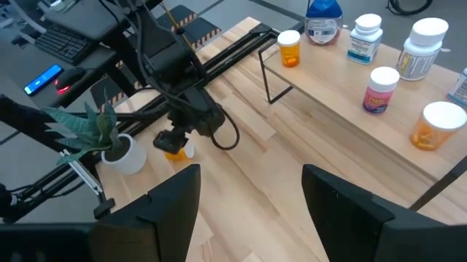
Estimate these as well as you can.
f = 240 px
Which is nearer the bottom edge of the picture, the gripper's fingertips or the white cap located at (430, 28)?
The gripper's fingertips are closer to the bottom edge than the white cap located at (430, 28).

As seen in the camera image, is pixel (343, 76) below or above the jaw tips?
In the camera image, pixel (343, 76) is above the jaw tips.

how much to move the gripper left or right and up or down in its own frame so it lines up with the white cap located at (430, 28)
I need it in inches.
The sideways and vertical offset from the gripper's axis to the white cap located at (430, 28) is 11.4 in right and 3.1 in up.

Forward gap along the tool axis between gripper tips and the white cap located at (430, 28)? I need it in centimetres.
Roughly 29.0 cm.

